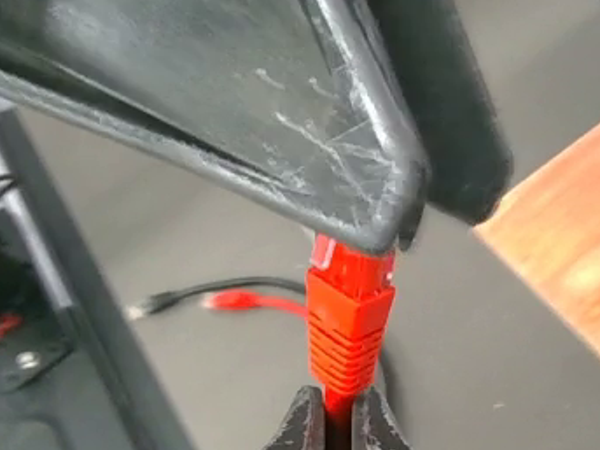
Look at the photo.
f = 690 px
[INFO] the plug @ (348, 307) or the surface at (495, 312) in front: the plug @ (348, 307)
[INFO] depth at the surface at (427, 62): 109 mm
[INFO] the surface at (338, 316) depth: 113 mm
